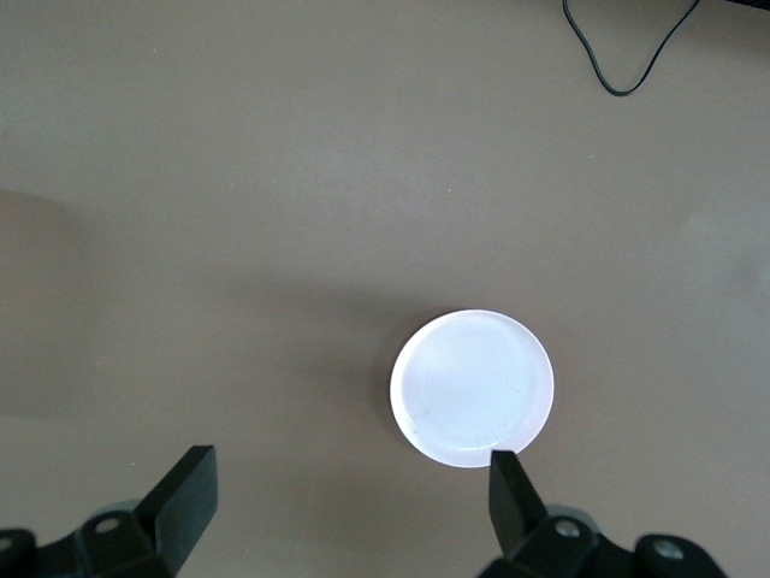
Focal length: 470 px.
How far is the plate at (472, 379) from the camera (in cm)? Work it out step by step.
Real size ≈ 18.4 cm
Edge pixels: (391, 388), (552, 388)
Apparent size = 552 - 391 = 161 px
Distance = focal length · real size / apparent size = 470 · 18.4 / 161 = 53.7 cm
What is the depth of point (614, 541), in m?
0.569
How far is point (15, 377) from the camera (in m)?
0.538
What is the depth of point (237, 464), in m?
0.553
